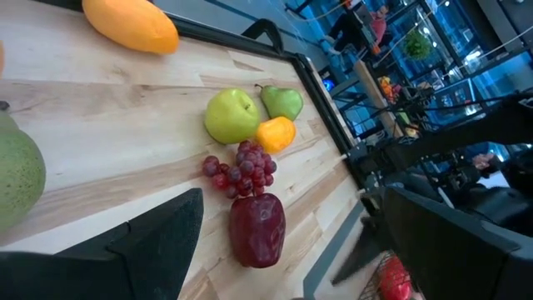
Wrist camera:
### Check whether the width of the green apple at pixel (231, 113) is under 10 cm.
Yes

### The dark maroon apple at pixel (256, 213): how wide? (in centimeters) Leave out the unit.
6.3

### Is the red fruit at pixel (219, 180) nearer the camera than the green pear at pixel (281, 99), or is it the reverse?
red fruit

### Next, the distance between the green pear at pixel (281, 99) and the dark maroon apple at pixel (256, 213). (in centimeters) Leave out the unit.
27.1

### How far does the green apple at pixel (231, 113) sit from the red fruit at pixel (219, 180)? (in centimeters) Leave out the unit.
9.1

